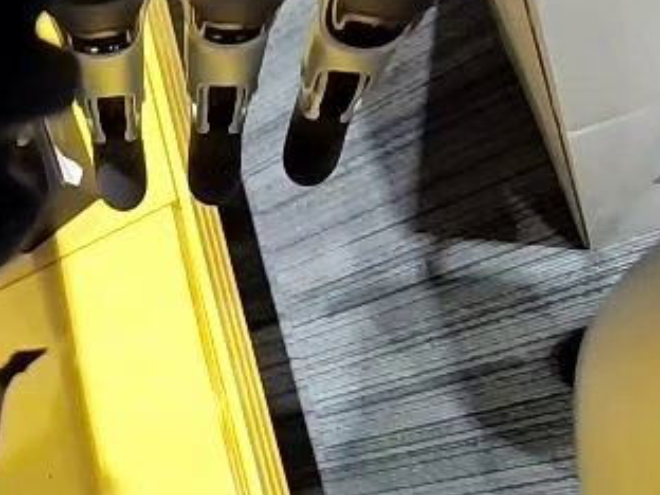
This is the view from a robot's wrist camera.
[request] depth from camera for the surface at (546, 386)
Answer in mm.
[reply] 576 millimetres
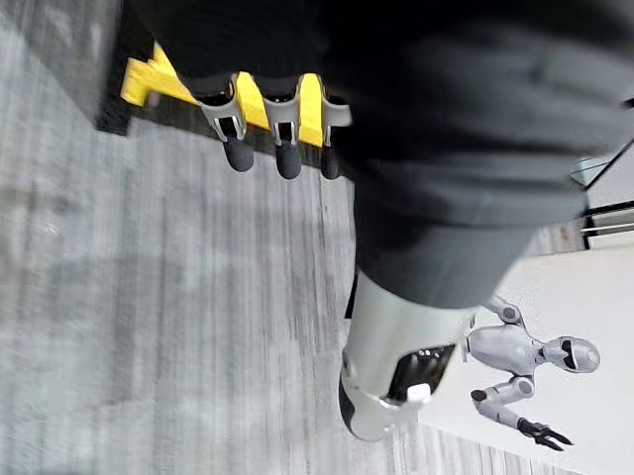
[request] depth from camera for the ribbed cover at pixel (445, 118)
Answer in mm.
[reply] 52 millimetres
